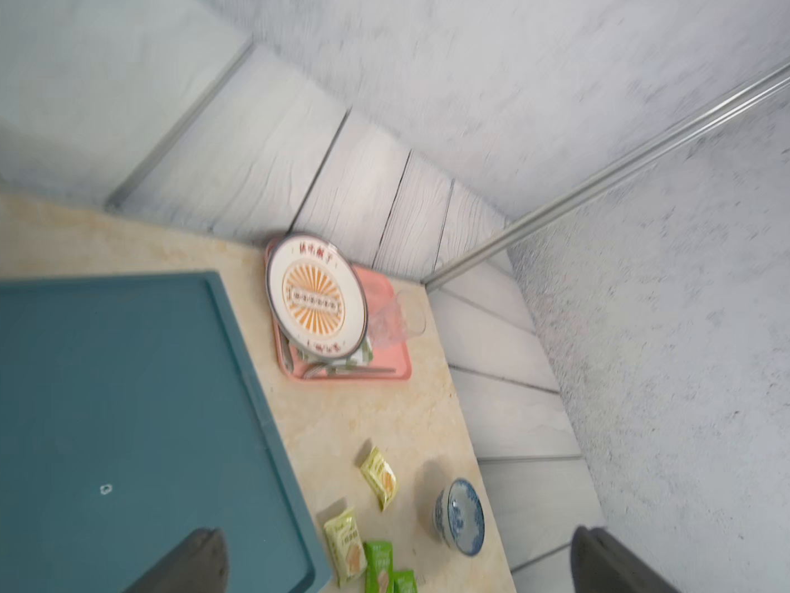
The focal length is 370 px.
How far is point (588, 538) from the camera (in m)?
0.086
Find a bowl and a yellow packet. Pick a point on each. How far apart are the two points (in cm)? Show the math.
Bowl: pixel (459, 508), depth ≈ 67.1 cm
Yellow packet: pixel (381, 477), depth ≈ 58.6 cm
Gap across the image ≈ 16.2 cm
Depth gap = 67.1 − 58.6 = 8.5 cm
Straight-line distance = √(gap across the image² + depth gap²) = √(16.2² + 8.5²) = 18.3 cm
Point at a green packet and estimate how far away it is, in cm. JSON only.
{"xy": [377, 549], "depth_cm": 52.8}
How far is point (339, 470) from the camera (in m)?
0.547
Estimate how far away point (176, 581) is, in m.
0.073
